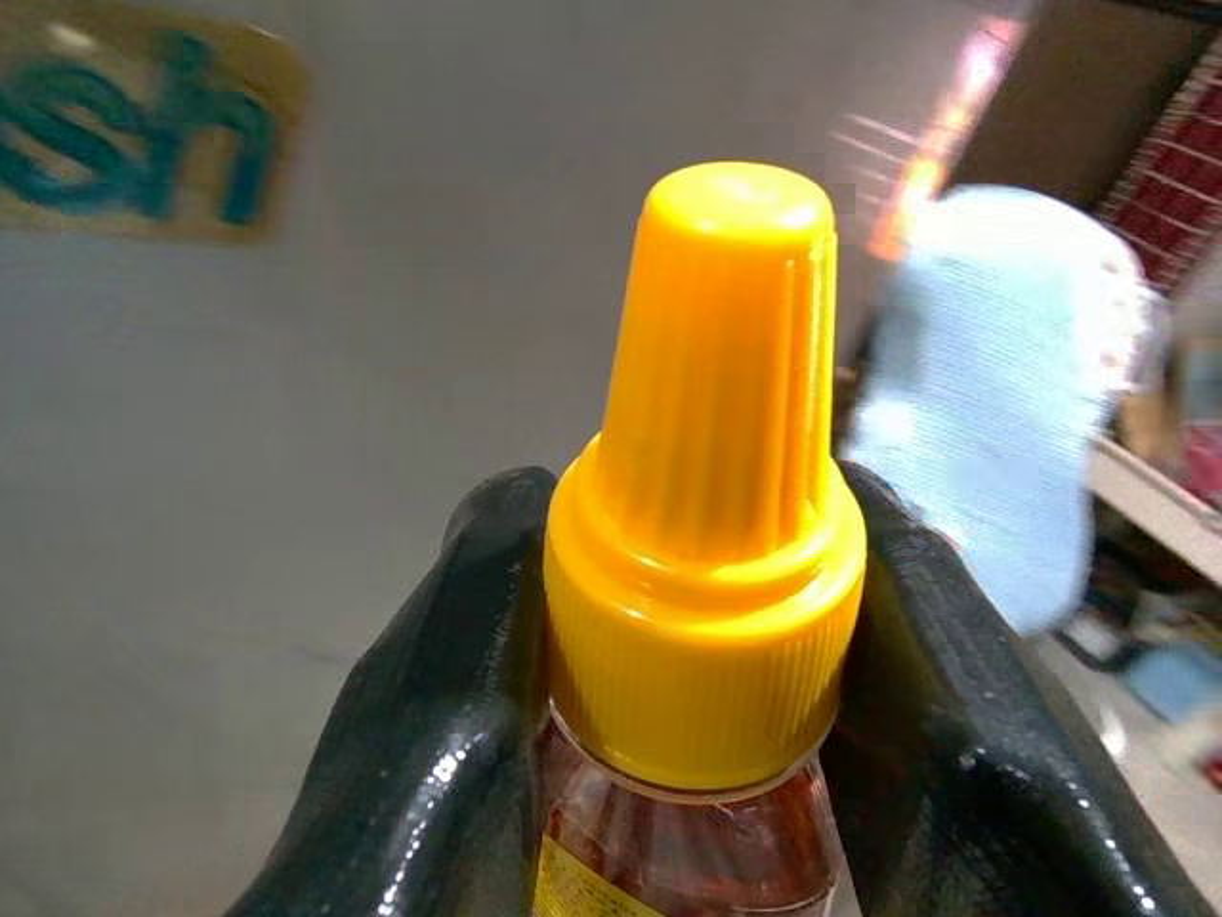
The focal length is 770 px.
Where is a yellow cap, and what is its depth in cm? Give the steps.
Pixel: (707, 562)
Edges: (704, 165), (704, 788)
Size in pixels = 788 - 165 = 623 px
Real size ~ 5.3 cm
Distance from the camera = focal length * real size / size in pixels = 770 * 5.3 / 623 = 6.6 cm
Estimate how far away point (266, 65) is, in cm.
14.7
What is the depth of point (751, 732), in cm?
6.5
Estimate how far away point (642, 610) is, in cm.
6.1
